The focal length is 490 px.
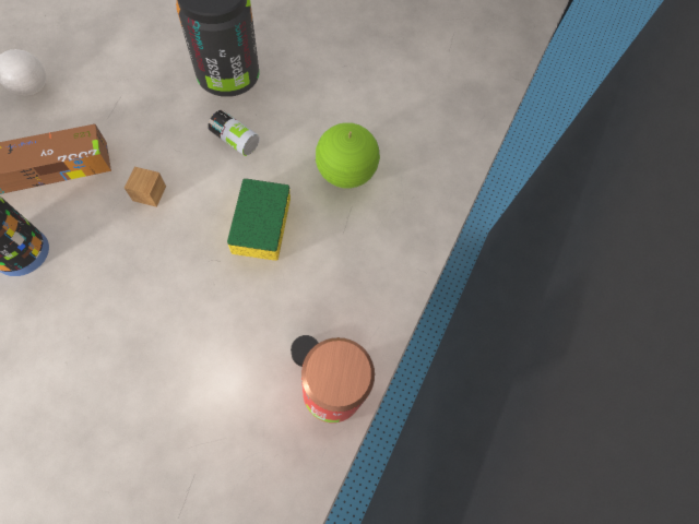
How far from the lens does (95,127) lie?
0.62m

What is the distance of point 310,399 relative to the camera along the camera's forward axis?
0.43 meters

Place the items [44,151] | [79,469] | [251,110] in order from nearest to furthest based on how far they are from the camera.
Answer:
1. [79,469]
2. [44,151]
3. [251,110]

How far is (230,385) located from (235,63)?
407 mm

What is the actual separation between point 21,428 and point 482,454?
522mm

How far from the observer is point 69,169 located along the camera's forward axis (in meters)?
0.61

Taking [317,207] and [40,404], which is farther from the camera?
[317,207]

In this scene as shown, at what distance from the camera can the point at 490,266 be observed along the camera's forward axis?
1268 mm

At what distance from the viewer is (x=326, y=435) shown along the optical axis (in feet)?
1.75

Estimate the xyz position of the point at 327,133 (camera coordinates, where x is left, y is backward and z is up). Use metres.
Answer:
(0.028, -0.606, 0.158)

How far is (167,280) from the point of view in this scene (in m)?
0.59

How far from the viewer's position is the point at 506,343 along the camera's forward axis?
2.499 ft

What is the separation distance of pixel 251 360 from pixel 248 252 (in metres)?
0.13

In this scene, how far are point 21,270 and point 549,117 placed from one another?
1.84 metres

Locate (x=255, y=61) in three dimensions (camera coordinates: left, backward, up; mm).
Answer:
(129, -673, 274)

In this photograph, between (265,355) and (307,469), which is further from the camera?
(265,355)

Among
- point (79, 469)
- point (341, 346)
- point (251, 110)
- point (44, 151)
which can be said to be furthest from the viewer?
point (251, 110)

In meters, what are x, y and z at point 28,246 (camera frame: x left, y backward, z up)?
(0.358, -0.551, 0.018)

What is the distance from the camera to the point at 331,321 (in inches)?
22.92

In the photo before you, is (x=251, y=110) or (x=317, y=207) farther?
(x=251, y=110)

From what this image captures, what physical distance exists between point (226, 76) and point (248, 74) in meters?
0.03

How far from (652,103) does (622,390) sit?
0.44 metres

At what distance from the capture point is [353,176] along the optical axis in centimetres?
60.2
